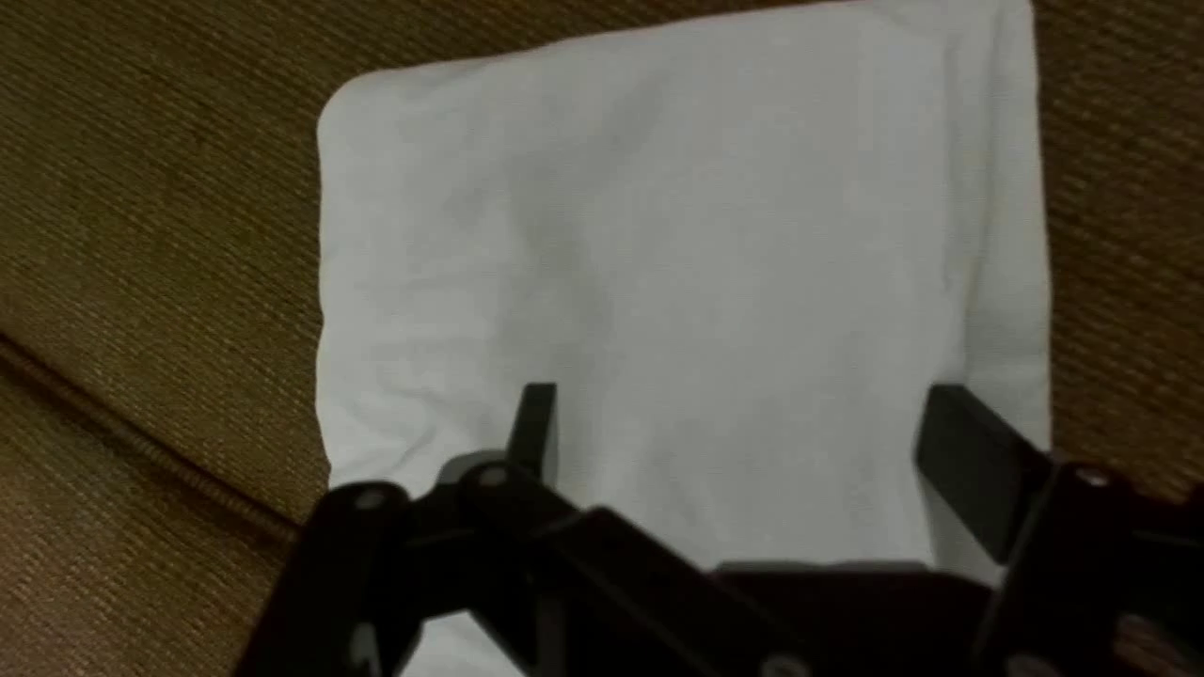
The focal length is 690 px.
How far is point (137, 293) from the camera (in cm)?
25.9
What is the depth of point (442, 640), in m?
0.195
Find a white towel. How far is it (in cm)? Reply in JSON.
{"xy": [691, 217], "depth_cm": 18.6}
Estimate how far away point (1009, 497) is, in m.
0.128
